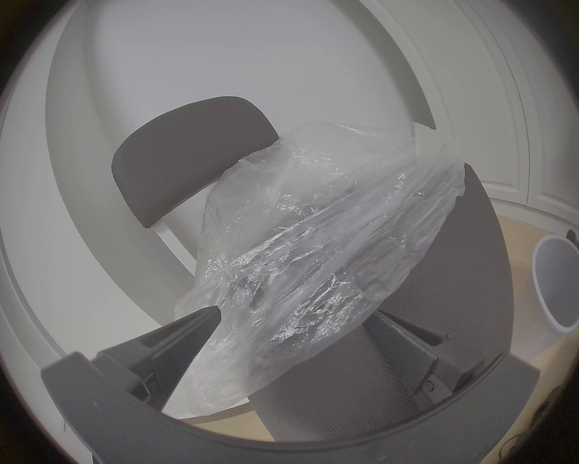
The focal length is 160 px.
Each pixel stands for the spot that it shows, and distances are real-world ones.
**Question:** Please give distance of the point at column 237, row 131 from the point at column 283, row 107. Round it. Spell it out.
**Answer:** Twenty-four centimetres.

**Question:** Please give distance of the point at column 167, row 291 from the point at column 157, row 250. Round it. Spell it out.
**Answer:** Eleven centimetres.

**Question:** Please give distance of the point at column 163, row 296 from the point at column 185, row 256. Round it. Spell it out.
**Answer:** Ten centimetres.

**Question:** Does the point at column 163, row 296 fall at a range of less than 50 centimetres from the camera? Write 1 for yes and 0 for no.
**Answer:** 1

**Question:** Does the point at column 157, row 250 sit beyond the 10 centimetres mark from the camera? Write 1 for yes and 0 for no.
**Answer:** 1

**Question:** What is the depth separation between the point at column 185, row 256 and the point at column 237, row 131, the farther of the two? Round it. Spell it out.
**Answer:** Four centimetres.

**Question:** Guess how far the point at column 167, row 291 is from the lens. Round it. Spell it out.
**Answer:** Twenty-seven centimetres.

